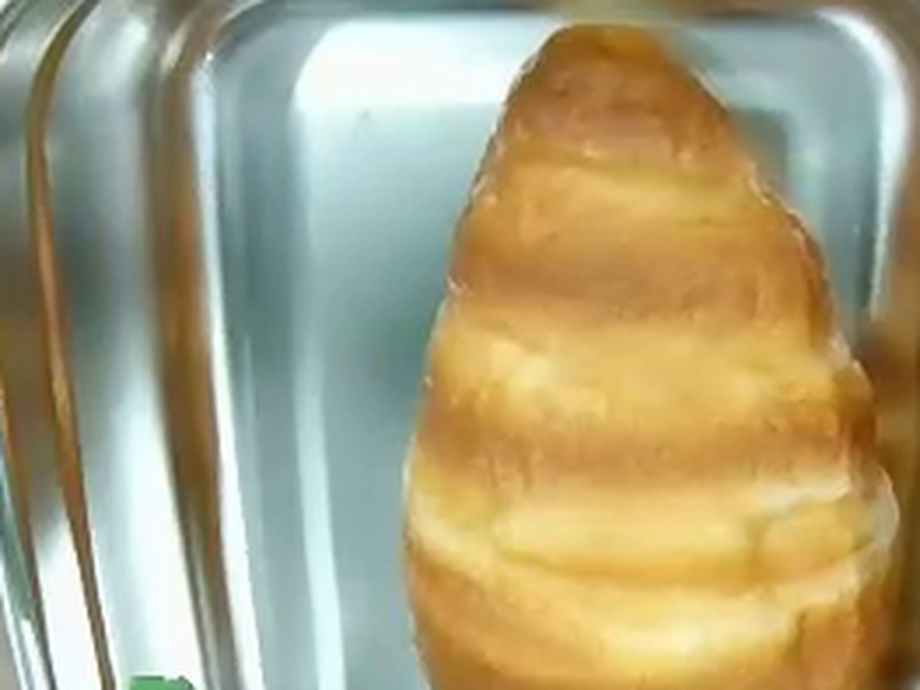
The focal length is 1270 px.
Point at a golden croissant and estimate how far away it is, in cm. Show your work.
Position in the image: (652, 516)
Opposite edges: (407, 486), (890, 486)
Apparent size = 890 - 407 = 483 px
True size ~ 6.2 cm
Distance from the camera = focal length * true size / apparent size = 1270 * 6.2 / 483 = 16.3 cm
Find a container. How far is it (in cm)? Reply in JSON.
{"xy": [225, 106], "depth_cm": 17.6}
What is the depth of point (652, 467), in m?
0.149
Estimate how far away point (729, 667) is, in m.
0.151
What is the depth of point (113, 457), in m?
0.167
